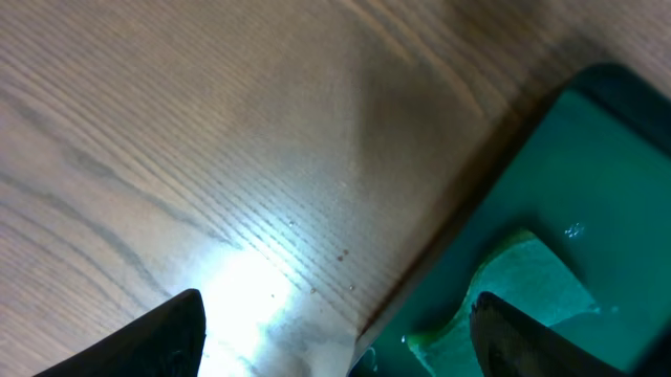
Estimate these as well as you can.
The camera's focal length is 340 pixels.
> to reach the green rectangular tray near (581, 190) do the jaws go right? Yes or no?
yes
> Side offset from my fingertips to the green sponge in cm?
right: 12.1 cm
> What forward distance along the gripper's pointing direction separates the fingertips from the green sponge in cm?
approx. 10.5 cm
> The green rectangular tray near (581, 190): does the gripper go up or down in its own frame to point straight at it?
down
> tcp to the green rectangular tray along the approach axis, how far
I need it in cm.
approx. 14.7 cm
